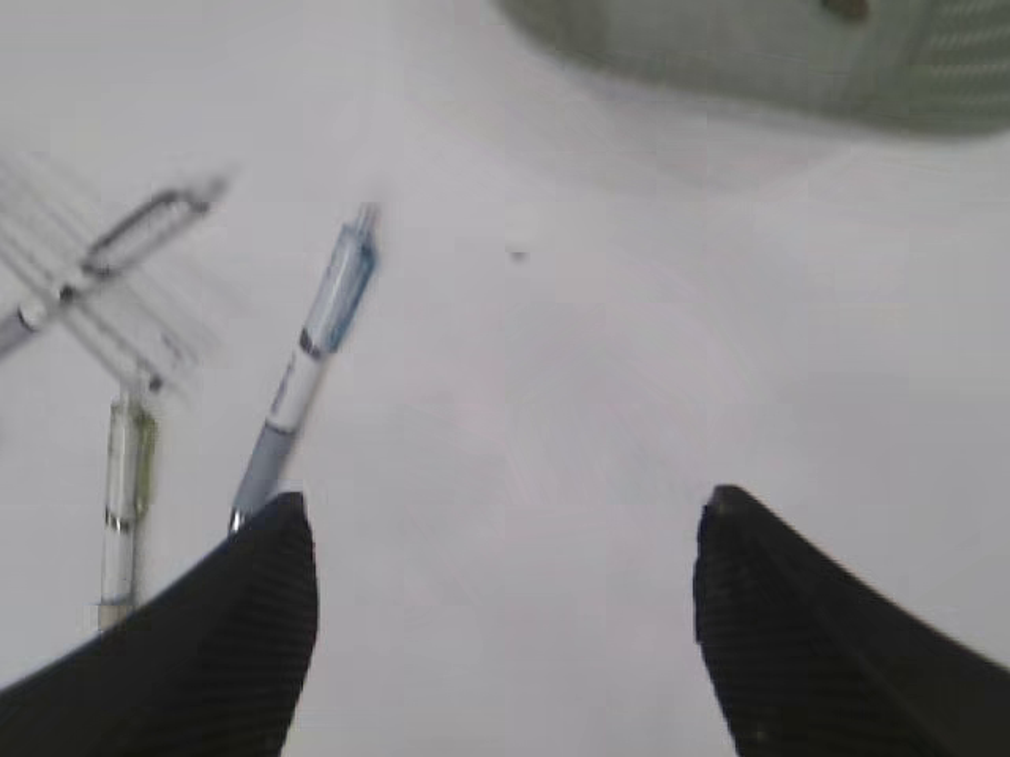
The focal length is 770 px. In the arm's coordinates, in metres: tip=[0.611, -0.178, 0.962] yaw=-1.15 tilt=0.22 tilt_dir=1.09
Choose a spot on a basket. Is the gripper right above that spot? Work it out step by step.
Basket: at (756, 63)
Spot straight below the gripper: (556, 305)
Error right in the picture ≈ 0.066 m
Error up in the picture ≈ 0.083 m
Picture right, in the arm's axes = (cos(yaw), sin(yaw)) = (cos(-1.15), sin(-1.15)) = (0.408, -0.913)
Picture up, in the arm's axes = (-sin(yaw), cos(yaw)) = (0.913, 0.408)
Move = error right * picture right + error up * picture up = 0.066 * (0.408, -0.913) + 0.083 * (0.913, 0.408) = (0.103, -0.026) m
Goal = tip + move = (0.611, -0.178) + (0.103, -0.026) = (0.714, -0.204) m
Length of the move = sqrt(0.103^2 + (-0.026)^2) = 0.106 m
Lined up (within 0.02 m)? 0.106 >= 0.02, so no
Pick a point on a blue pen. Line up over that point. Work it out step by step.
Blue pen: at (314, 341)
Spot straight below the gripper: (556, 305)
Error right in the picture ≈ -0.088 m
Error up in the picture ≈ -0.013 m
Picture right, in the arm's axes = (cos(yaw), sin(yaw)) = (cos(-1.15), sin(-1.15)) = (0.408, -0.913)
Picture up, in the arm's axes = (-sin(yaw), cos(yaw)) = (0.913, 0.408)
Move = error right * picture right + error up * picture up = -0.088 * (0.408, -0.913) + (-0.013) * (0.913, 0.408) = (-0.048, 0.075) m
Goal = tip + move = (0.611, -0.178) + (-0.048, 0.075) = (0.563, -0.103) m
Length of the move = sqrt((-0.048)^2 + 0.075^2) = 0.089 m
Lined up to begin with (within 0.02 m)? 0.089 >= 0.02, so no
